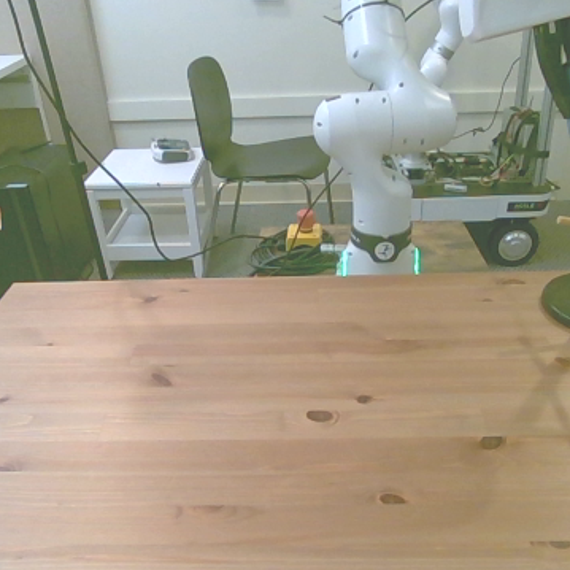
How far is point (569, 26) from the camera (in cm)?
64.8
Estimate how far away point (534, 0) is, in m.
0.633
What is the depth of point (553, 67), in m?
0.660
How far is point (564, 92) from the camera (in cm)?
66.6
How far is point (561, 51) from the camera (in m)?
0.655
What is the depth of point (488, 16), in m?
0.634
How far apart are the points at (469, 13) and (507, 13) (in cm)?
3.8
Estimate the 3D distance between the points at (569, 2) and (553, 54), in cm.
5.0
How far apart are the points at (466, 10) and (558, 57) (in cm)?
11.0
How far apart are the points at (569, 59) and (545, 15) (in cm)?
5.5
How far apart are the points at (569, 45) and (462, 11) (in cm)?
11.7
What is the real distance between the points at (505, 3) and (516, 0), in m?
0.012
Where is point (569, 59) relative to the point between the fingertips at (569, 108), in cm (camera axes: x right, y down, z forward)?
-0.9, -4.5, -2.1
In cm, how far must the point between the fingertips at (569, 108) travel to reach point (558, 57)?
5.6
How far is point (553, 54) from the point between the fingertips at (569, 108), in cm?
6.1
